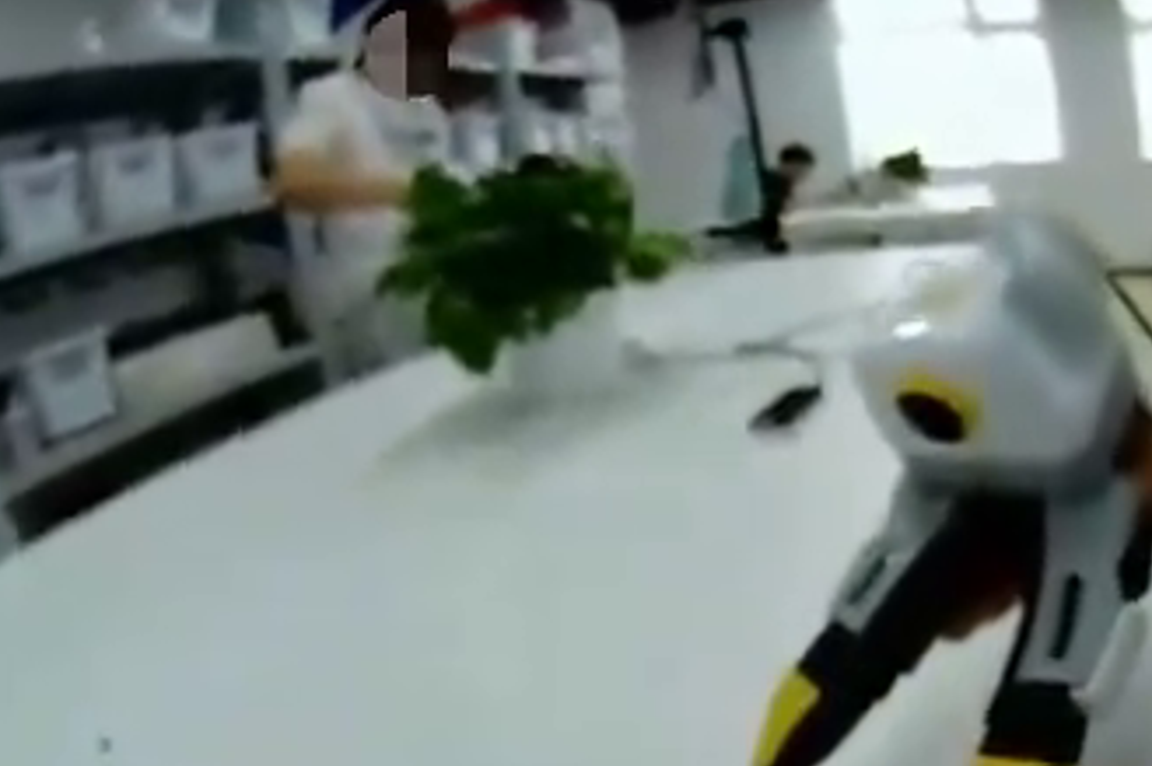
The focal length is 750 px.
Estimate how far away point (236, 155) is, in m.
1.945
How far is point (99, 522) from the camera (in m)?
0.756
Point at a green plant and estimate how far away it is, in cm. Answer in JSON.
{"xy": [505, 253], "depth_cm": 76.3}
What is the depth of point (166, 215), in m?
1.765
